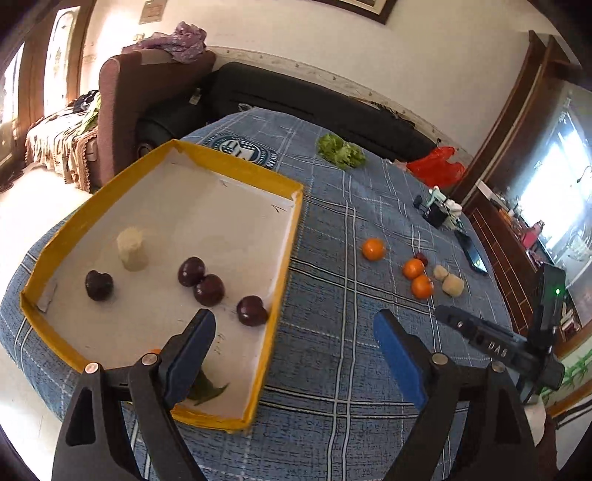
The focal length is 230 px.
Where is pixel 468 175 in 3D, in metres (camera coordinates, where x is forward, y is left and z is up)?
(1.321, -1.355, 0.576)

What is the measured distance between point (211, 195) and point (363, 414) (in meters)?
0.324

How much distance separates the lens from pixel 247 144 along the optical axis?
1.433ft

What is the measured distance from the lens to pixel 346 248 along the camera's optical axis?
0.331 metres

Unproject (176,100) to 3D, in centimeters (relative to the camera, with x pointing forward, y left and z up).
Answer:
(112.4, 78.9, 99.3)

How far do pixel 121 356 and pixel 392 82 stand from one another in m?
1.943

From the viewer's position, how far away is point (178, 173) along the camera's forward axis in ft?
0.976

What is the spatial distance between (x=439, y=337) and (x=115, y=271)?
0.419m

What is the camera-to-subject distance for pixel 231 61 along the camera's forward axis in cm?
128.8

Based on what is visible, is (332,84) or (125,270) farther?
(332,84)

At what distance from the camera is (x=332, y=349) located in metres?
0.212

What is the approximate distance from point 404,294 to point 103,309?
373 mm

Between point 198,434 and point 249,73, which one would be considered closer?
point 198,434

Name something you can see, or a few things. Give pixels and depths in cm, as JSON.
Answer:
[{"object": "tray", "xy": [285, 255], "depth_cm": 23.5}]

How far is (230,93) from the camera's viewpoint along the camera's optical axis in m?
1.262

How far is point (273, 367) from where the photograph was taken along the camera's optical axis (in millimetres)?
182

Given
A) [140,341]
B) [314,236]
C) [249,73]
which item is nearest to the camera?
[140,341]

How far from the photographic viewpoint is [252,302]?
0.635 feet
